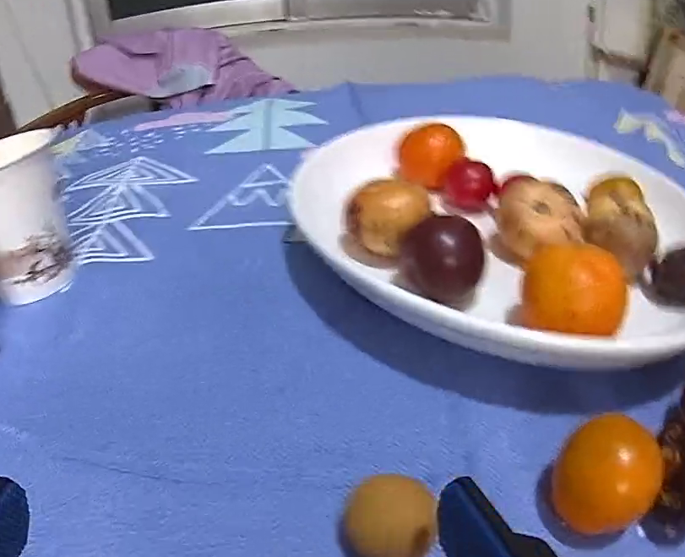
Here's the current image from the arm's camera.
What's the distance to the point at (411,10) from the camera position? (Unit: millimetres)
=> 1353 millimetres.
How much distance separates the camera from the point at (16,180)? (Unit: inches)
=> 8.5 inches.
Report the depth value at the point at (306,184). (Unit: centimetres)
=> 28.3 centimetres.
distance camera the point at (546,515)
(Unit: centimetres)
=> 15.4 centimetres.
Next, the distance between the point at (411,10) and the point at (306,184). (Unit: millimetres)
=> 1312 millimetres.
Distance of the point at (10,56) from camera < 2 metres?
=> Yes.
